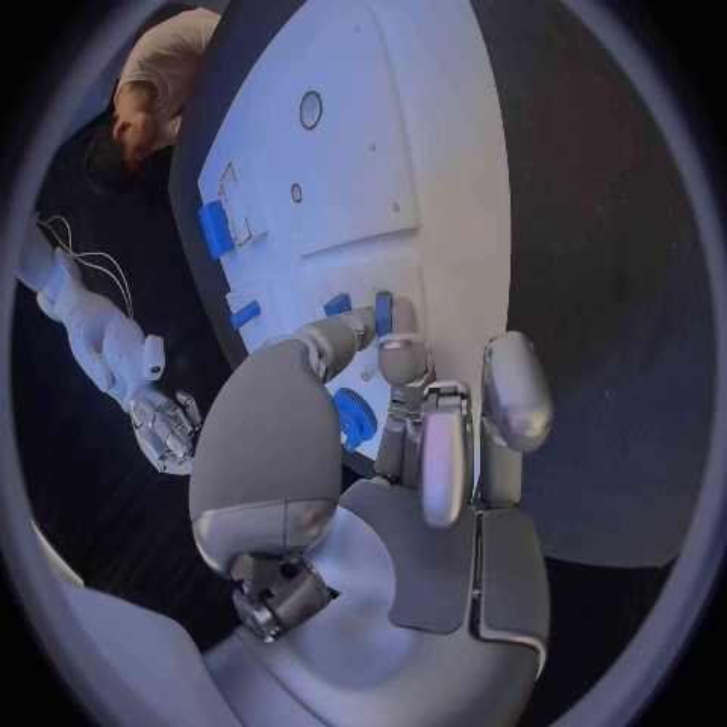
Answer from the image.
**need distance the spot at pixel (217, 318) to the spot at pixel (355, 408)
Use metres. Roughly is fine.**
My estimate is 0.48 metres.

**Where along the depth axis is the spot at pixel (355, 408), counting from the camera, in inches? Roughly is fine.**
Roughly 9 inches.

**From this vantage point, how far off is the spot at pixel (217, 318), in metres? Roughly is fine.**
I'd say 0.47 metres.

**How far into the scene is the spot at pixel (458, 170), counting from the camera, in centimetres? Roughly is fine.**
8 centimetres from the camera.

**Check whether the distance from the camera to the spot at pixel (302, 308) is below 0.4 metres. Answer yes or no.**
Yes.

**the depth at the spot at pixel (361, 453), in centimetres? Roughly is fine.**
Depth: 32 centimetres.

